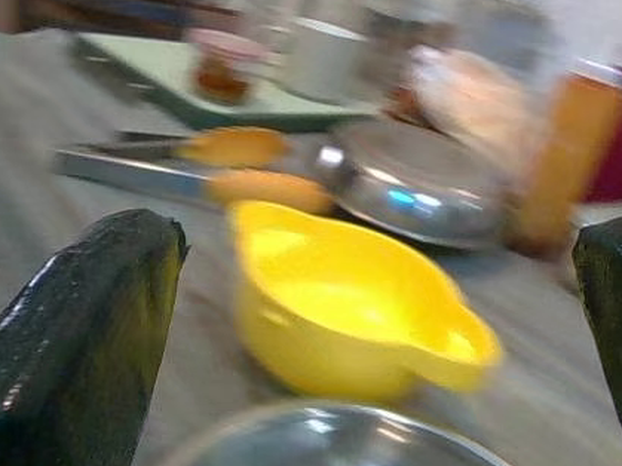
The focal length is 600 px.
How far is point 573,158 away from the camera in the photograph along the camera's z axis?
0.478 m

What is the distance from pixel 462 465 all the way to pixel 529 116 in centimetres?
39.3

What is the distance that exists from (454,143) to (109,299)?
1.609ft

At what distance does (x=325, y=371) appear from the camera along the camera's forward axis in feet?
0.828

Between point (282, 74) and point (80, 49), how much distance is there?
0.827 feet

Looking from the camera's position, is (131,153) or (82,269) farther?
(131,153)

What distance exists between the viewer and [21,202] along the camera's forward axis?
380 mm

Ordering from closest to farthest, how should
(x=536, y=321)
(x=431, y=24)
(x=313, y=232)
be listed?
(x=313, y=232)
(x=536, y=321)
(x=431, y=24)

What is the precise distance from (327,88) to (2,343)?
2.297 feet

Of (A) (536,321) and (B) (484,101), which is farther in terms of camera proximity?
(B) (484,101)

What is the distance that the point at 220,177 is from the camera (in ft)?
1.407

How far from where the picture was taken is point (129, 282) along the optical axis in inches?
2.99

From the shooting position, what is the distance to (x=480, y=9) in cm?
84.0

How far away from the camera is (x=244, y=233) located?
29.0 centimetres

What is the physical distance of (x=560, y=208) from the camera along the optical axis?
19.32 inches

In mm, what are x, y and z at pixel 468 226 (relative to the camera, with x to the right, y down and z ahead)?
(113, -5, 431)

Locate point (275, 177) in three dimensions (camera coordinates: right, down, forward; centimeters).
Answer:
(-2.5, -4.0, 42.9)

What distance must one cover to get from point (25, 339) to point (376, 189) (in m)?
0.396

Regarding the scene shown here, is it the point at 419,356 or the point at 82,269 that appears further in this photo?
the point at 419,356

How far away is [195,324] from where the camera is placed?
312 mm

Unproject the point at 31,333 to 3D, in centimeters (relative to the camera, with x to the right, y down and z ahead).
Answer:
(-2.9, 1.0, 6.3)

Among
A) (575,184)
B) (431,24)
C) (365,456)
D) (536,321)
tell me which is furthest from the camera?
(431,24)

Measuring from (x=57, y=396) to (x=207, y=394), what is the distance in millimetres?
217
